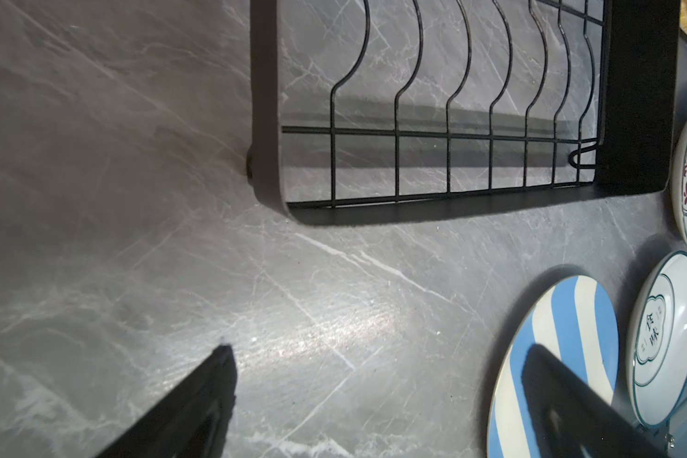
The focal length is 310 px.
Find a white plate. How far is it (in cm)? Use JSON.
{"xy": [661, 340], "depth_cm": 41.7}
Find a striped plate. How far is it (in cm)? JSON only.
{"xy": [571, 319], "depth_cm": 30.4}
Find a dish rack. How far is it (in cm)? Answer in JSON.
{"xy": [534, 158], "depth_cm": 26.0}
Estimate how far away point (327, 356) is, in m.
0.179
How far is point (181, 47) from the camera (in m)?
0.135
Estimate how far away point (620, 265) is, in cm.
35.8
